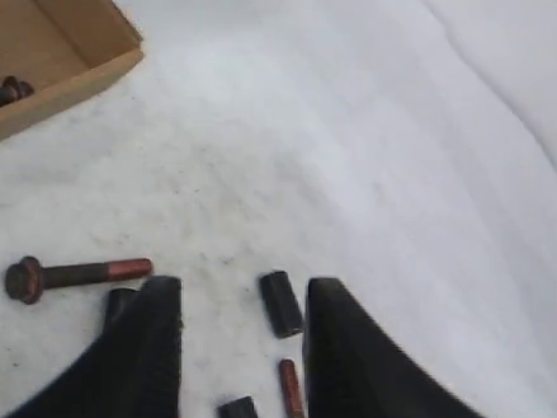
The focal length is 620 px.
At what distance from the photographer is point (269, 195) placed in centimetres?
40.9

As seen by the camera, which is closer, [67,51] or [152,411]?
[152,411]

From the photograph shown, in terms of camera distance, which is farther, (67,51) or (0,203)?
(67,51)

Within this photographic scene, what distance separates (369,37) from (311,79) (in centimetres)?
14.4

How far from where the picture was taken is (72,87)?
0.954 feet

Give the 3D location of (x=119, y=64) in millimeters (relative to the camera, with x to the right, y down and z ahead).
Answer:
(-83, -76, 319)

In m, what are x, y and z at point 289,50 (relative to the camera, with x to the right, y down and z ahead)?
(0.010, -0.132, 0.512)

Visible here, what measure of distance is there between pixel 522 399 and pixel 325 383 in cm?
43.0

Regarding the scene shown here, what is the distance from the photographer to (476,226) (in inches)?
22.45

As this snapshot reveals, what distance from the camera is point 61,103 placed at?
1.000ft

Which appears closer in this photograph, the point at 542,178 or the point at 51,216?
the point at 51,216

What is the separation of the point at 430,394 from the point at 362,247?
36.7cm

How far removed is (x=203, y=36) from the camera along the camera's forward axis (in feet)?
1.459

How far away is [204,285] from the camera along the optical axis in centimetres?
34.0

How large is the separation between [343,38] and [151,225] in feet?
1.076

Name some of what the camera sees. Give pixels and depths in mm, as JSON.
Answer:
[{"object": "cardboard box", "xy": [18, 108], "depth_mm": 263}, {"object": "bolts", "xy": [76, 275], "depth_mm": 281}, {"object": "sleeves", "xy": [278, 304], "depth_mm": 354}]

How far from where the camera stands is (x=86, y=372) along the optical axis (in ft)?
0.271

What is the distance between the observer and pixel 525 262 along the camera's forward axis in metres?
0.595
